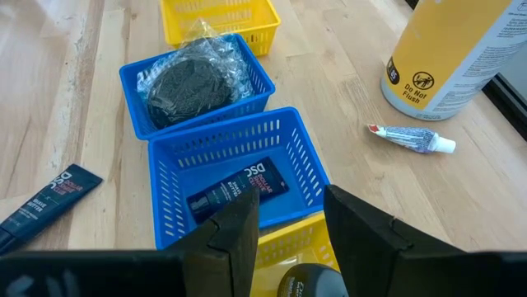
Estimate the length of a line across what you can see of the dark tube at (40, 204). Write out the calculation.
Physical size ≈ 3.2 cm
Edges: (33, 196), (53, 220)
Size in the image = √((53 − 33)² + (220 − 196)²) = 31 px
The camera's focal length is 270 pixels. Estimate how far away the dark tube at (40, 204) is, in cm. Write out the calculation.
Depth = focal length × physical size / size in the image = 270 × 3.2 / 31 = 27.9 cm
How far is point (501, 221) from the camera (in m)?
0.277
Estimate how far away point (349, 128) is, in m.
0.337
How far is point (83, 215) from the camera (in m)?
0.276
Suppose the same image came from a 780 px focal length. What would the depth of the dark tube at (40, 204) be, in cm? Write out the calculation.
Depth = focal length × physical size / size in the image = 780 × 3.2 / 31 = 80.5 cm
